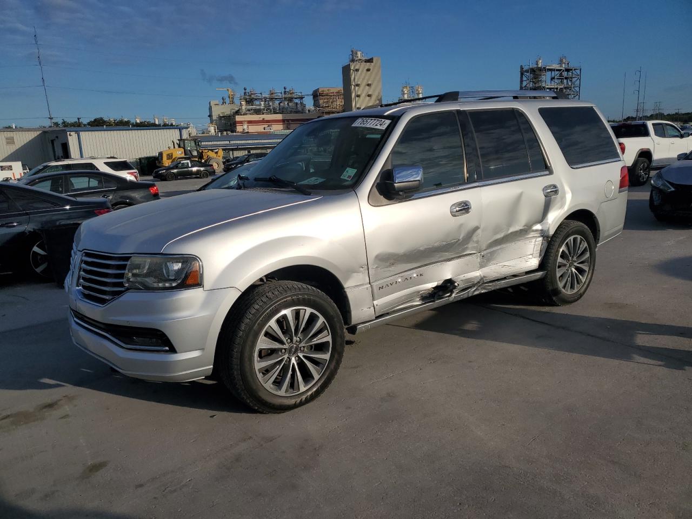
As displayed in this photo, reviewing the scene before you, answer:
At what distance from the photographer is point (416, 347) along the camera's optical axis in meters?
4.45

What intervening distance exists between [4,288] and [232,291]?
5595 mm

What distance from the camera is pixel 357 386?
149 inches

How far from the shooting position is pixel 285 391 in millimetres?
3406

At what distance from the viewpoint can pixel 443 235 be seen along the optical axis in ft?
13.3

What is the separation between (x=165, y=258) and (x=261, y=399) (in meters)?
1.05

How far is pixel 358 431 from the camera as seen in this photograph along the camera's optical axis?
10.5 ft

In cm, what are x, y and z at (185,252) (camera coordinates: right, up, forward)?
(-92, 4, 302)

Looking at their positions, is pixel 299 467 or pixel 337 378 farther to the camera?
pixel 337 378

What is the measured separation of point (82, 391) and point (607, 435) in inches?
141

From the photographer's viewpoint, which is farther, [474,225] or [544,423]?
[474,225]

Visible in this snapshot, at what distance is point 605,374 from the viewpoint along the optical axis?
12.6 ft

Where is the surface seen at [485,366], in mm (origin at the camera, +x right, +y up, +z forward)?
(1071, -822, 4043)

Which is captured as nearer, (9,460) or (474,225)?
(9,460)

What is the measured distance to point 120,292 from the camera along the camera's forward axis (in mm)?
3160

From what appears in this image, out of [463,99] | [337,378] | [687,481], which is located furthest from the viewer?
[463,99]

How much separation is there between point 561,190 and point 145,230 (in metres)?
3.68

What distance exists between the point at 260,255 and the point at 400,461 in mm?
1432

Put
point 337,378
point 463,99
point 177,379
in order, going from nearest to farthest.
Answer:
point 177,379, point 337,378, point 463,99

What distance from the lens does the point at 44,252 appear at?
7.29m

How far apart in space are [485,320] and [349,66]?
33.6 m

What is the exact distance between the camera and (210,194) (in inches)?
163

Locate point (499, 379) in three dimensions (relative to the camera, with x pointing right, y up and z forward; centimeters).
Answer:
(111, -87, 382)
